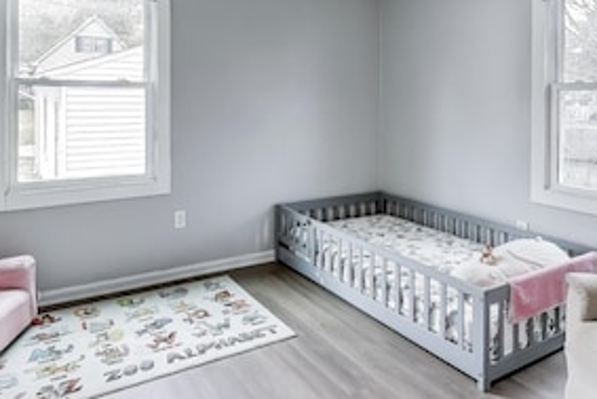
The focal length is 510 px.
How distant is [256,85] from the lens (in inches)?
161

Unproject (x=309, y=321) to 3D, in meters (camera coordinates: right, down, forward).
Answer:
(0.08, 0.73, 3.27)

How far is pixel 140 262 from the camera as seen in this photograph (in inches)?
153

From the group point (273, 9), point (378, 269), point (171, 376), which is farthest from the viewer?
point (273, 9)

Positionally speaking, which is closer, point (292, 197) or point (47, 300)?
point (47, 300)

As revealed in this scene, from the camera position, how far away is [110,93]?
3.61 metres

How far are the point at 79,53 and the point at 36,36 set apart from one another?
0.27 m

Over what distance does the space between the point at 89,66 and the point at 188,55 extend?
2.26 ft

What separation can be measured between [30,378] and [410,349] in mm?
1952

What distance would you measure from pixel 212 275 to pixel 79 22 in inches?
81.7

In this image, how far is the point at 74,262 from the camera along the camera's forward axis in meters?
3.65

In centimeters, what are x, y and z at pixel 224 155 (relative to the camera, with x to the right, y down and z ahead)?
(-57, -38, 406)

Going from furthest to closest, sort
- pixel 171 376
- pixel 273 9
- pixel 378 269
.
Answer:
pixel 273 9 > pixel 378 269 > pixel 171 376

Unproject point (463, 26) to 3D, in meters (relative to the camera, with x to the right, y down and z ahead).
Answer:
(1.30, -1.38, 3.81)

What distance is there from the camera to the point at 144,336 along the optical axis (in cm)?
312

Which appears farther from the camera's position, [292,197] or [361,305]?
[292,197]

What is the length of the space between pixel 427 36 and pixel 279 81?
1.31m

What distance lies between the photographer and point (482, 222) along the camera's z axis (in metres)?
3.78

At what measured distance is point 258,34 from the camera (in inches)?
159

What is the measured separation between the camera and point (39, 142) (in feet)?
11.4

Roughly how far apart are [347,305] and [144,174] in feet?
5.70

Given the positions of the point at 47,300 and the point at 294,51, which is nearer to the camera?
the point at 47,300

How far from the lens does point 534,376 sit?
103 inches
